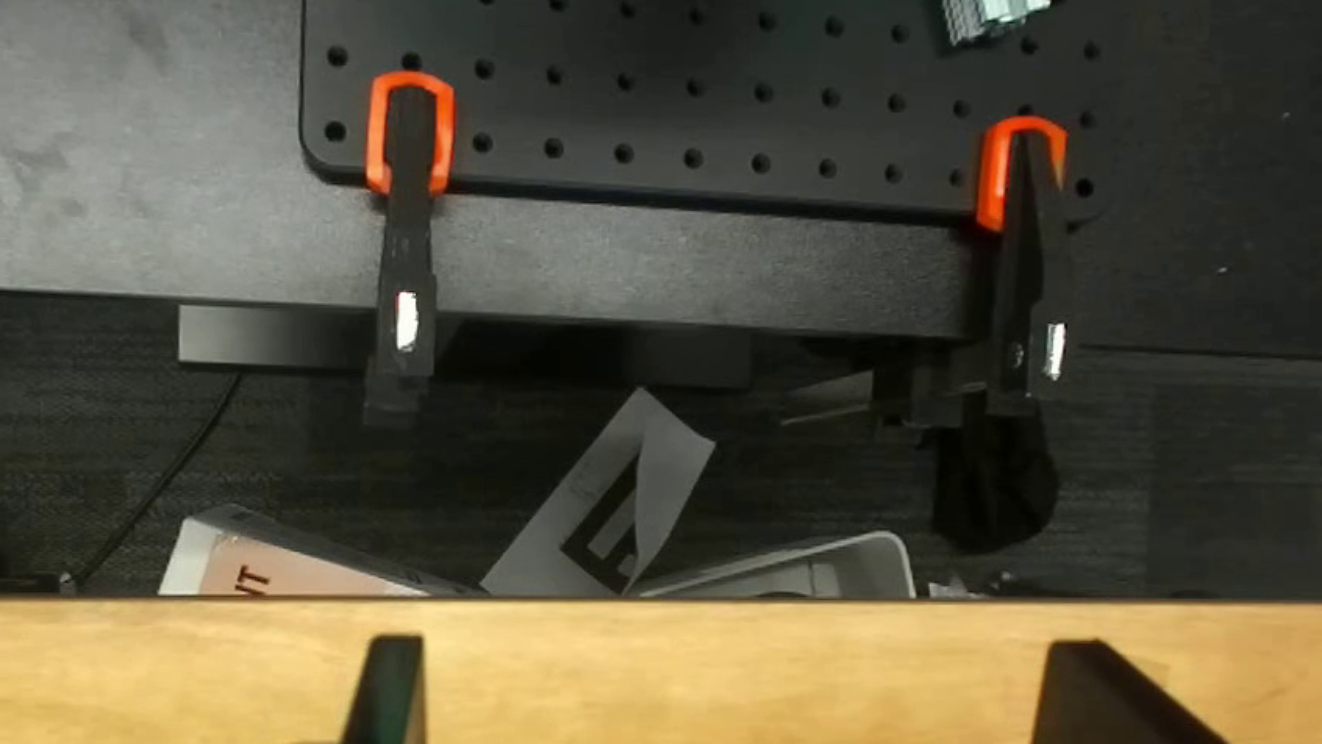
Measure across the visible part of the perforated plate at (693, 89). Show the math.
Physical size: about 35.4 cm
Edge pixels: (302, 97), (1110, 97)
Size in pixels = 1110 - 302 = 808 px
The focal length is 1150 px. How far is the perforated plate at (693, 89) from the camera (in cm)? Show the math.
Depth = focal length * physical size / size in pixels = 1150 * 35.4 / 808 = 50.4 cm
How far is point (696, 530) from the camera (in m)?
1.325
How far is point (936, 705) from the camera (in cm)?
52.6
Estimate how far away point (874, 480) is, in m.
1.355
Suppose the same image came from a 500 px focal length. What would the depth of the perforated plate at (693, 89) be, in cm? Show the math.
Depth = focal length * physical size / size in pixels = 500 * 35.4 / 808 = 21.9 cm
